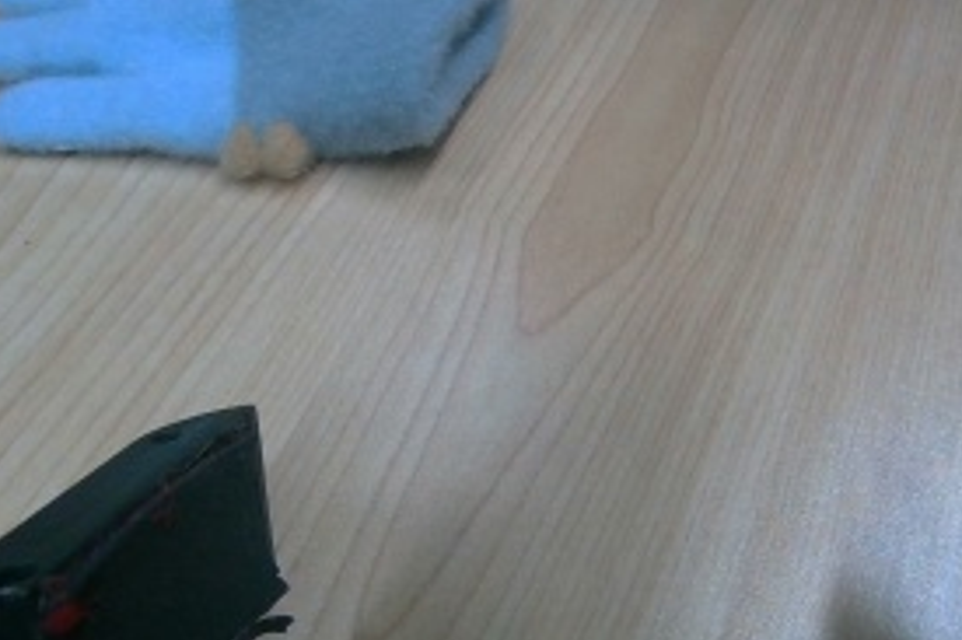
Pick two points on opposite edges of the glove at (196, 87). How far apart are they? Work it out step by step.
True size: about 10.7 cm
Edge pixels: (5, 87), (474, 87)
Size in the image = 474 - 5 = 469 px
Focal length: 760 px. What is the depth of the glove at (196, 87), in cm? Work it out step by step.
Depth = focal length * true size / size in the image = 760 * 10.7 / 469 = 17.3 cm
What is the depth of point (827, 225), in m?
0.147
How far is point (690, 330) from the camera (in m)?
0.135
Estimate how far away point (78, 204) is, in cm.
15.7
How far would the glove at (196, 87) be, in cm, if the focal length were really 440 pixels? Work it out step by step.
Depth = focal length * true size / size in the image = 440 * 10.7 / 469 = 10.0 cm
